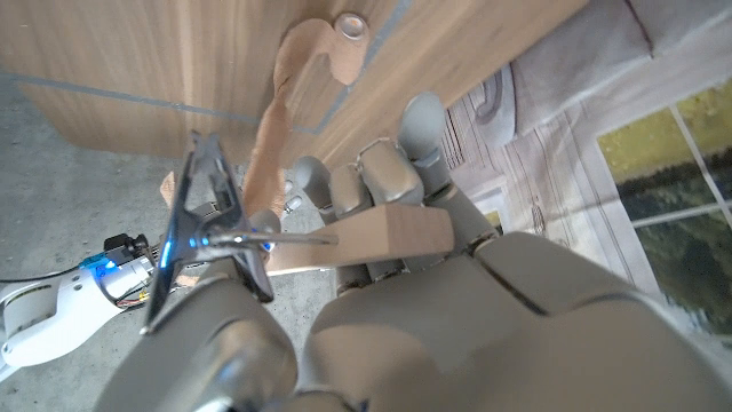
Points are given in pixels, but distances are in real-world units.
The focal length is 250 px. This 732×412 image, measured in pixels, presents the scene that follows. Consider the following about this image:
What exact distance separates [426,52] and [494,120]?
0.20m

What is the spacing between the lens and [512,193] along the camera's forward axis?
503 millimetres

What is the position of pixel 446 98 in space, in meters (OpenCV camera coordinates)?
(0.191, -0.231, 0.567)

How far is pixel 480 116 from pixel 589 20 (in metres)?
0.20

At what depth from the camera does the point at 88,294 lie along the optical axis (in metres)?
0.30

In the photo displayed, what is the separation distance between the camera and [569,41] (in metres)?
0.42

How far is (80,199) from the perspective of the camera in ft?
1.77

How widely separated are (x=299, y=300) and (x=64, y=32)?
2.064 ft

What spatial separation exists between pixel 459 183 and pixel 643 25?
344 millimetres

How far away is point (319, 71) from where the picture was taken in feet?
1.45

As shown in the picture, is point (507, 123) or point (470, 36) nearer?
point (470, 36)

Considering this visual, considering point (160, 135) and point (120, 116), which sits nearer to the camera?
point (120, 116)

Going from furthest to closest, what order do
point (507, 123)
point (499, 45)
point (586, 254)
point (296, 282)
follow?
1. point (296, 282)
2. point (507, 123)
3. point (499, 45)
4. point (586, 254)

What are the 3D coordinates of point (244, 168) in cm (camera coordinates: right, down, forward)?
(-33.5, -11.4, 73.1)

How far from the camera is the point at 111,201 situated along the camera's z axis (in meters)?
0.56

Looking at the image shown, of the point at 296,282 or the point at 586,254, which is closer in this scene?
the point at 586,254

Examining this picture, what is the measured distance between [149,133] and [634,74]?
847 mm

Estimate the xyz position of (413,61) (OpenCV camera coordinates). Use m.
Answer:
(0.093, -0.244, 0.449)

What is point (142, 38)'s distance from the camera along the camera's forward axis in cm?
34.5

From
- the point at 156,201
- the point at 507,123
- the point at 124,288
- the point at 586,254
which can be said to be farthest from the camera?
the point at 156,201

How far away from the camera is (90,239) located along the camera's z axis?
0.53m

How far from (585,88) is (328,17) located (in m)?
0.40

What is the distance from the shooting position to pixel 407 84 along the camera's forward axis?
0.50 m
